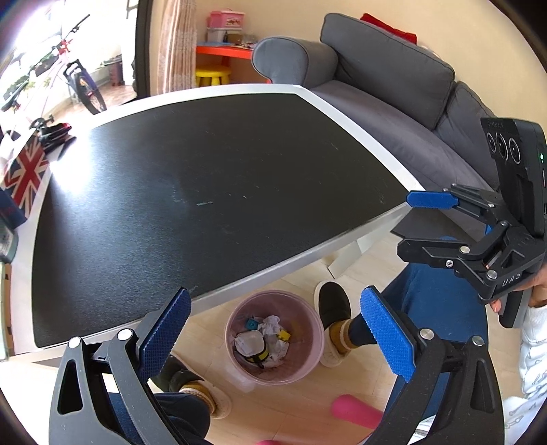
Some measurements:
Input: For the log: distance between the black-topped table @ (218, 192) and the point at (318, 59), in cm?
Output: The distance is about 73.6 centimeters.
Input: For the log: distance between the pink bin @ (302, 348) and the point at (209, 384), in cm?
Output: The distance is about 27.1 centimeters.
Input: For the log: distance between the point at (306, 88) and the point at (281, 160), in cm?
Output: The distance is about 54.0 centimeters.
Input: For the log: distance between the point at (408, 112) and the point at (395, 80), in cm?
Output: The distance is about 19.6 centimeters.
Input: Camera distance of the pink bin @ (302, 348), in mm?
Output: The pink bin @ (302, 348) sits about 476 millimeters away.
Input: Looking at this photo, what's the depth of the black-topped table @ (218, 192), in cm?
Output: 25.2 centimeters.
